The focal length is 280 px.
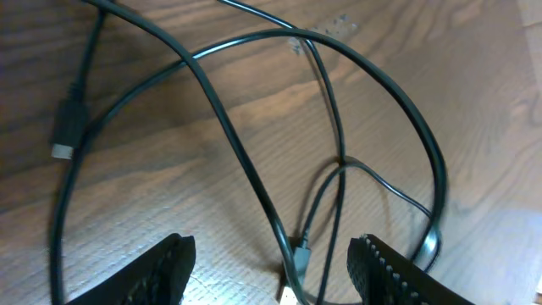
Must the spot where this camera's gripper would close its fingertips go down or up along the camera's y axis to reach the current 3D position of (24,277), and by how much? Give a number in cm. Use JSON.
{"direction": "down", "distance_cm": 2.0}

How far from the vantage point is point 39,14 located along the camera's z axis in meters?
0.126

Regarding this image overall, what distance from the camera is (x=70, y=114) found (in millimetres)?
127

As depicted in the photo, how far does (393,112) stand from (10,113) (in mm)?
277

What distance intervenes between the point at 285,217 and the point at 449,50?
1.022ft

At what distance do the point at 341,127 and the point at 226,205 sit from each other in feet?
0.369

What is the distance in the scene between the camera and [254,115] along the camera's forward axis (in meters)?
0.185

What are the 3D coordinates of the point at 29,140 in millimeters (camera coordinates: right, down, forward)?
(-109, -6, 122)

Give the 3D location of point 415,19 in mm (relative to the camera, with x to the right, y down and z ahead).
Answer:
(158, -148, 303)

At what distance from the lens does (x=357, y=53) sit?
243 mm

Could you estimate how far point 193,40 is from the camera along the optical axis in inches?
6.50

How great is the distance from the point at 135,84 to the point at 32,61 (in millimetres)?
42

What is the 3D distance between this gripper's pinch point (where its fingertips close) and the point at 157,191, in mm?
83

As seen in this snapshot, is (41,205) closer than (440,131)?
Yes

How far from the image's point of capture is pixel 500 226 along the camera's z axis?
0.390 m

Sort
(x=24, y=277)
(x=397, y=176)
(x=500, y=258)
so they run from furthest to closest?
(x=500, y=258) > (x=397, y=176) > (x=24, y=277)

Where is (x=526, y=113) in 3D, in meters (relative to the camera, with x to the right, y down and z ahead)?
(0.445, -0.070, 0.479)

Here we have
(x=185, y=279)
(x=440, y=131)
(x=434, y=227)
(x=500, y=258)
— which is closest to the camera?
(x=185, y=279)

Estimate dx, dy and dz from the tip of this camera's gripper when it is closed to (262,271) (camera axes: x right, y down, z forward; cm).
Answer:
(-0.6, 4.4, 8.5)

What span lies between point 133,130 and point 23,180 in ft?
0.163

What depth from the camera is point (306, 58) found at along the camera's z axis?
0.212 meters

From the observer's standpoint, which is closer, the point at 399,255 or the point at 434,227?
the point at 399,255

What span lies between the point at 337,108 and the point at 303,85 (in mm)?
35

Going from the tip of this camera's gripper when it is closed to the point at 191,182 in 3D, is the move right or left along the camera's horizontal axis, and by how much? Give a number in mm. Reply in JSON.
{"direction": "left", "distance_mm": 46}

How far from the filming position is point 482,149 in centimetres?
37.5

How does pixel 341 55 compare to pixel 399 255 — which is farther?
pixel 341 55

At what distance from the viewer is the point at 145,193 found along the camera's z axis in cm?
14.6
